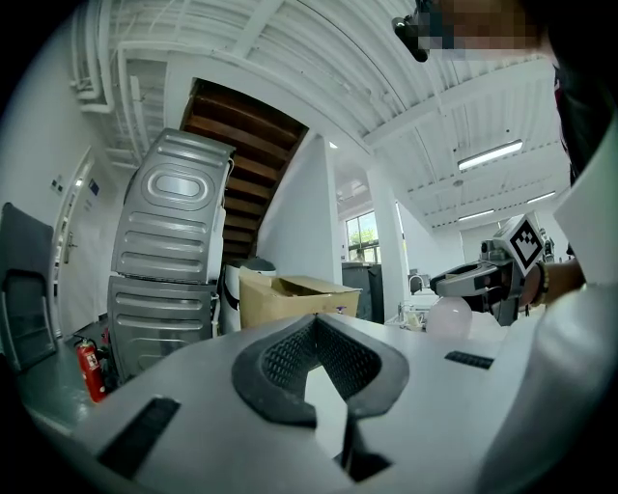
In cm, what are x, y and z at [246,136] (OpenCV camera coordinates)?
(-68.2, -116.1, 127.2)

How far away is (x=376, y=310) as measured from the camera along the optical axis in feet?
5.148

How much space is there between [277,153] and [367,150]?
1.099 metres

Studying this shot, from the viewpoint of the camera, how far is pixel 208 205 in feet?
2.133

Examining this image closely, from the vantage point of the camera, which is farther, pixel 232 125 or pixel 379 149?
pixel 379 149

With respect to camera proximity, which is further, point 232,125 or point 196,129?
point 232,125

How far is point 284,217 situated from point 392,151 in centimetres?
189.8

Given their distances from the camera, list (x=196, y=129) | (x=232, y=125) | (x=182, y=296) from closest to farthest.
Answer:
(x=182, y=296)
(x=196, y=129)
(x=232, y=125)

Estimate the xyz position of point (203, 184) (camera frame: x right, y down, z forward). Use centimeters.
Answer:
(-56.9, -32.0, 63.8)

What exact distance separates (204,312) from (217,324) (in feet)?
0.327

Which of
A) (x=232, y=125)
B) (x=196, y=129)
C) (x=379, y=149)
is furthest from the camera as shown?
(x=379, y=149)

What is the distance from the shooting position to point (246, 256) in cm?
234.5

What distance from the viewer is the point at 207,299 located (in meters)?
0.581

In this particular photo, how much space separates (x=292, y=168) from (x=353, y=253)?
3528mm

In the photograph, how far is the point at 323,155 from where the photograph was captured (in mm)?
1340

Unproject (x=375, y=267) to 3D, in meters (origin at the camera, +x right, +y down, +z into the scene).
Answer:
(0.820, 0.292, 1.752)

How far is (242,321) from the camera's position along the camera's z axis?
0.754m

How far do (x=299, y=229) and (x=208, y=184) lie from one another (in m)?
0.959

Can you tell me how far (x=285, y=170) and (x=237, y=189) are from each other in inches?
25.14

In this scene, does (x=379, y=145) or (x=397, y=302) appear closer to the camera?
(x=397, y=302)

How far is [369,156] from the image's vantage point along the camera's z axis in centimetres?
165.0

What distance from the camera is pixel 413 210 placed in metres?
3.233

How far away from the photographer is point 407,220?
541.6 centimetres
